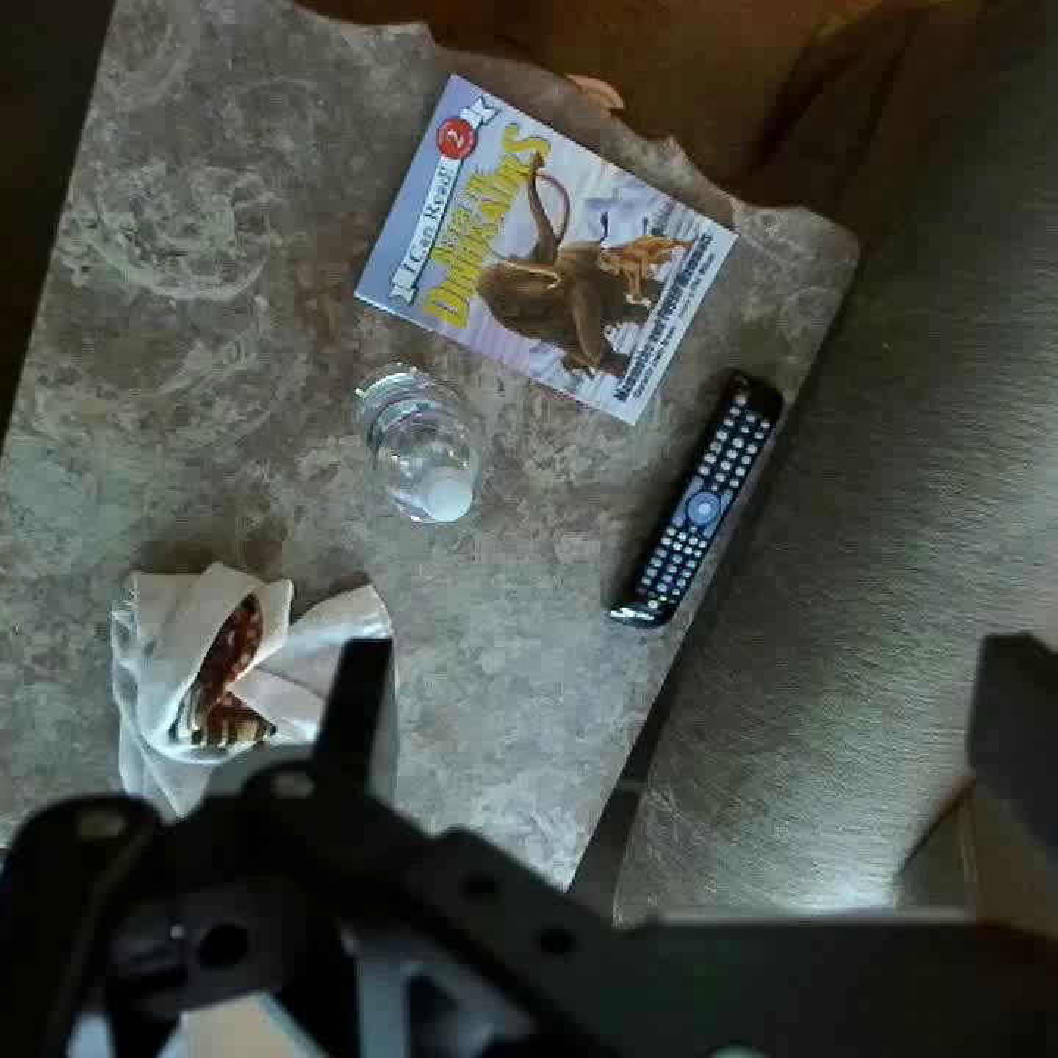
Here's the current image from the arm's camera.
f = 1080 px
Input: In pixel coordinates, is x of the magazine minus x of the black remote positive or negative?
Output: negative
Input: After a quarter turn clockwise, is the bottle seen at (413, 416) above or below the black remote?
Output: above
